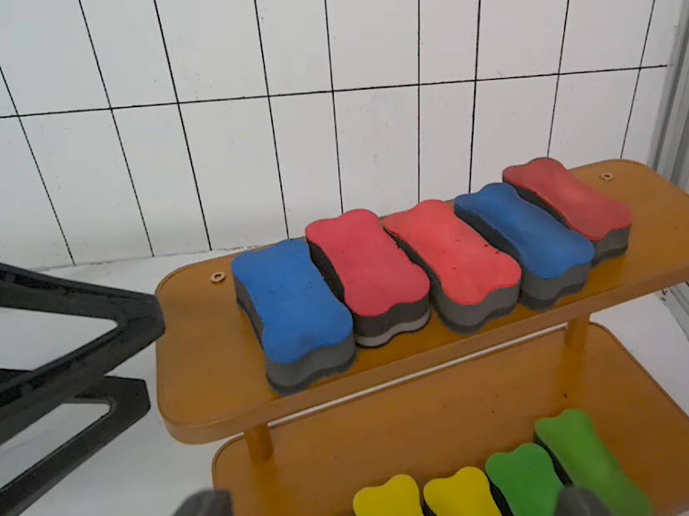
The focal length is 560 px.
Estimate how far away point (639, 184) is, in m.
0.345
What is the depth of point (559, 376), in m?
0.406
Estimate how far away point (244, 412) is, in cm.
22.1
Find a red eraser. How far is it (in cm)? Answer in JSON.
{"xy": [598, 216], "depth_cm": 28.5}
